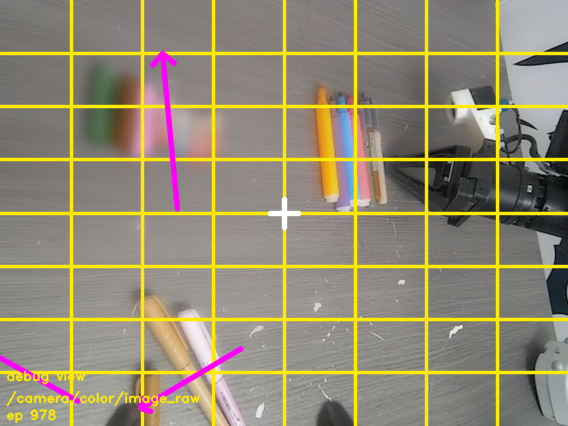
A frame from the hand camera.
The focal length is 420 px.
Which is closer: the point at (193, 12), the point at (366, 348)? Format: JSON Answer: {"result": "point at (193, 12)"}
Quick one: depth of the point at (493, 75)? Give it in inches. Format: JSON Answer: {"result_in": 30.3}
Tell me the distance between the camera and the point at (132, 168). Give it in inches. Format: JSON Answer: {"result_in": 12.4}
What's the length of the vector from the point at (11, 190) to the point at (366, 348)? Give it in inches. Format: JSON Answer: {"result_in": 14.3}
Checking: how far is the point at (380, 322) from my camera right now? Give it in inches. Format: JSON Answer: {"result_in": 18.8}
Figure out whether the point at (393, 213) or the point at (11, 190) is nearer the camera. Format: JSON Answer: {"result": "point at (11, 190)"}
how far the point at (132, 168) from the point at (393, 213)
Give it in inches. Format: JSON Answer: {"result_in": 12.8}
